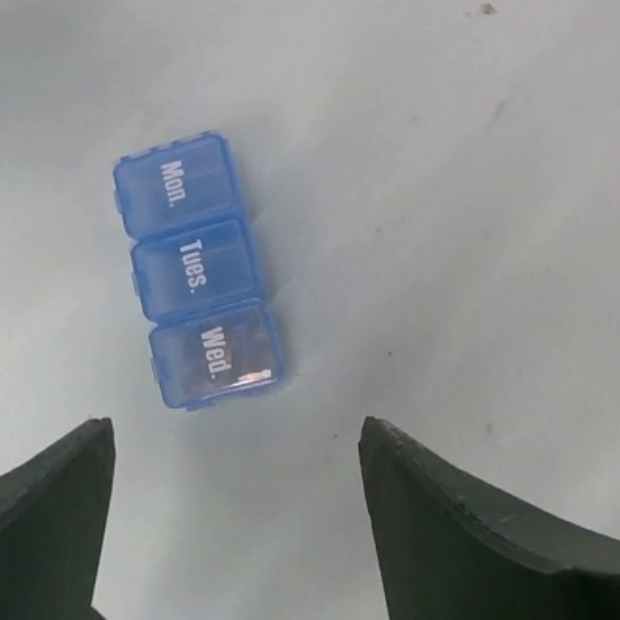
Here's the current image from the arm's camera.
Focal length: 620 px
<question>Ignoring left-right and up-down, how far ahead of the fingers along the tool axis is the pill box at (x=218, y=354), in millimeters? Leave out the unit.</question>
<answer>44</answer>
